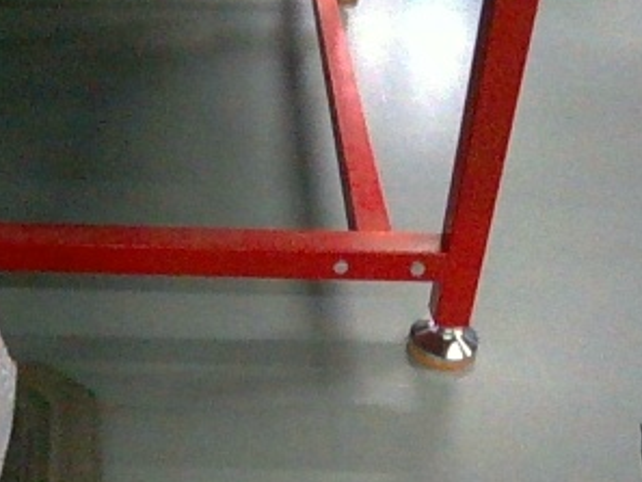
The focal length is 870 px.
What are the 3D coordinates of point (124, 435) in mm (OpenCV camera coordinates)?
(-202, 199, 869)

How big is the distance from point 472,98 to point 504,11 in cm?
9.4

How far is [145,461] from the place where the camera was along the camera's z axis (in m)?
0.84

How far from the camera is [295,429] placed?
0.90m

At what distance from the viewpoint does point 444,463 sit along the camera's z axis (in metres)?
0.88

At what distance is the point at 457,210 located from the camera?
903 mm

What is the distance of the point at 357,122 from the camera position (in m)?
1.21

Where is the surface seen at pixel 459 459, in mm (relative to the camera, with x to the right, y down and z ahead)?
(136, 218, 889)

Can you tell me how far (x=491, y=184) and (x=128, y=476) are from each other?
18.11 inches

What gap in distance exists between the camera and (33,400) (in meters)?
0.84

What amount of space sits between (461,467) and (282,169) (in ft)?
2.12

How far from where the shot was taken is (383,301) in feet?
3.61

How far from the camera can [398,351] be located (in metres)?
1.02

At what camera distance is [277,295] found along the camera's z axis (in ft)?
3.60

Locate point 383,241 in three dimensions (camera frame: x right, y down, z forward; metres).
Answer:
(0.065, -0.001, 0.944)
